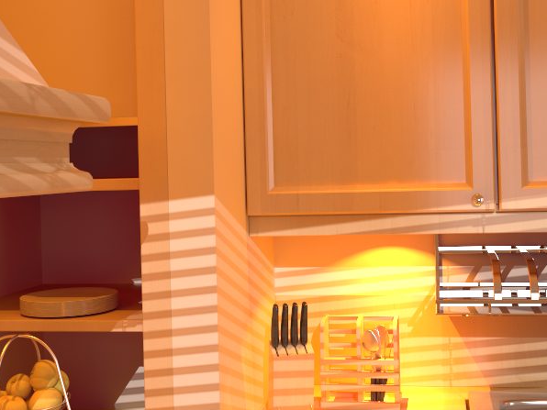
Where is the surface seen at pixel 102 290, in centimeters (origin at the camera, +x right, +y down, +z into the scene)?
(-42, 21, 203)

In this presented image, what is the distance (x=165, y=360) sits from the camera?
69.3 inches

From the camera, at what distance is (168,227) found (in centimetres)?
174

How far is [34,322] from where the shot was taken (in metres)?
1.86

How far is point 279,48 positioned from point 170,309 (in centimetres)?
68

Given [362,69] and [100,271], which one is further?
[100,271]

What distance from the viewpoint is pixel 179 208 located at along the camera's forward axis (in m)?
1.74

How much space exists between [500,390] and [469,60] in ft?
2.97

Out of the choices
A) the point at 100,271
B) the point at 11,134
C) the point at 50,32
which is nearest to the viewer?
the point at 11,134

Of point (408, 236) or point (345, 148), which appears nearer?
point (345, 148)

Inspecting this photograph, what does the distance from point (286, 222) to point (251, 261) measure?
0.46ft

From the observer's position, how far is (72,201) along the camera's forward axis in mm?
2430

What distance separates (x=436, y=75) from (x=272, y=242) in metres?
0.69

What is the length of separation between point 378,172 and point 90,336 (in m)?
1.04

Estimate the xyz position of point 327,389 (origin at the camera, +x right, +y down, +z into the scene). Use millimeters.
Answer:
(136, 463, 2070)

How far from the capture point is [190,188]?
5.67ft

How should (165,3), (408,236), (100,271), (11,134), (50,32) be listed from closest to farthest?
(11,134) → (165,3) → (50,32) → (408,236) → (100,271)

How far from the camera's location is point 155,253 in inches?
69.0

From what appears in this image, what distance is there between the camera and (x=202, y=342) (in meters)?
1.74

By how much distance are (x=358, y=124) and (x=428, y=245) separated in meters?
0.48

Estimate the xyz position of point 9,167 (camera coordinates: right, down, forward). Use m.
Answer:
(-0.31, -0.05, 0.98)

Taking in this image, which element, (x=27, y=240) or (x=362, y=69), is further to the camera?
(x=27, y=240)

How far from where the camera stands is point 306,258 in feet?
7.54
